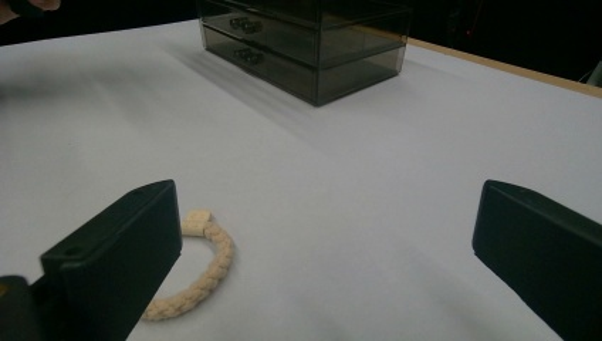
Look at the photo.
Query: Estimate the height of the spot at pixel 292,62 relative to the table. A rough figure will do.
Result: 3cm
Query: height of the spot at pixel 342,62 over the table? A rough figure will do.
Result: 4cm
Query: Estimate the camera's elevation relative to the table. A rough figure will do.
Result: 13cm
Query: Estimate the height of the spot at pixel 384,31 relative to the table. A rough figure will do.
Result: 5cm
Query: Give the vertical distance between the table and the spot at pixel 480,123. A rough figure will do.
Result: 0cm
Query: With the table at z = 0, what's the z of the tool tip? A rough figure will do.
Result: 6cm
